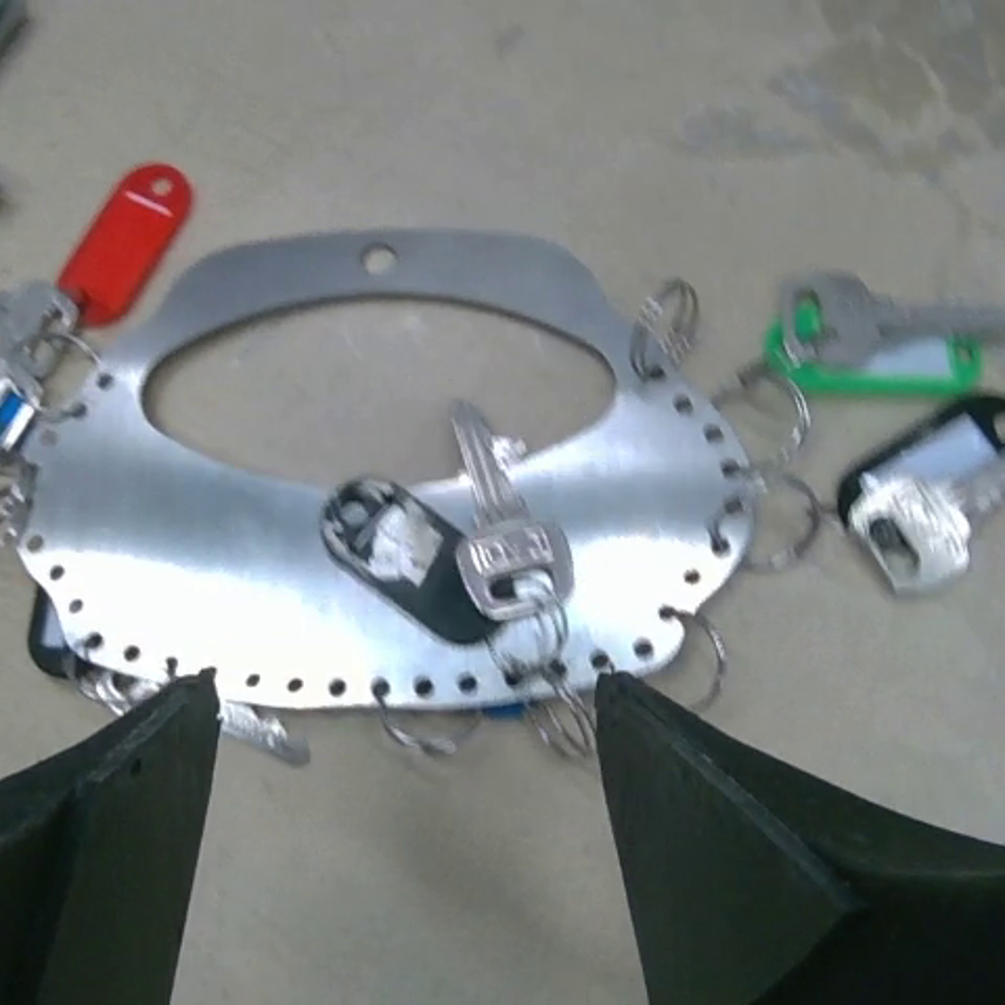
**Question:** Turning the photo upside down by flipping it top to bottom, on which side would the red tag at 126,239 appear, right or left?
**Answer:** left

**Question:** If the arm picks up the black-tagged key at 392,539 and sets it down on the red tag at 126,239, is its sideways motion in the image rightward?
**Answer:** no

